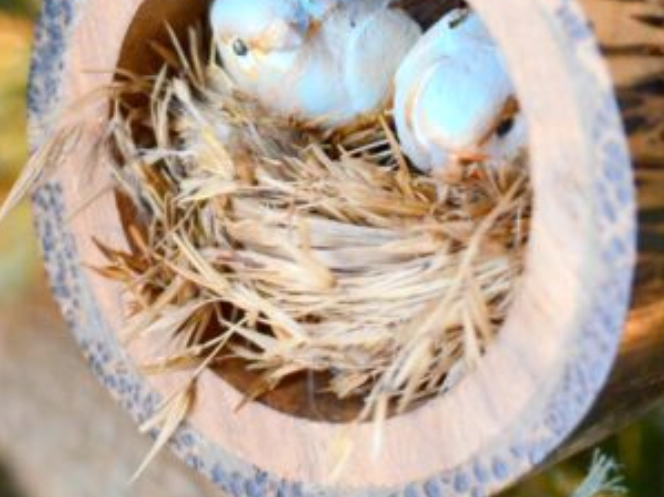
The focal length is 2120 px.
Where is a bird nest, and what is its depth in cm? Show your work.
Location: (303, 247)
Endpoints: (112, 167), (498, 322)
Size in the image = √((498 - 112)² + (322 - 167)²) = 416 px
Real size ≈ 3.9 cm
Distance = focal length · real size / size in the image = 2120 · 3.9 / 416 = 19.9 cm
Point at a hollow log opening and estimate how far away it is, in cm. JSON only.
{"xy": [192, 23], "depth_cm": 20.5}
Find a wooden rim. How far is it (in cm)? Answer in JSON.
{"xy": [542, 76], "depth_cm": 17.2}
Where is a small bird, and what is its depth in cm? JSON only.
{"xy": [320, 41], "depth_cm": 20.4}
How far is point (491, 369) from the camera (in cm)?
17.8
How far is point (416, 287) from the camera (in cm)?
19.0
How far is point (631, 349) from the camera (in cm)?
17.3
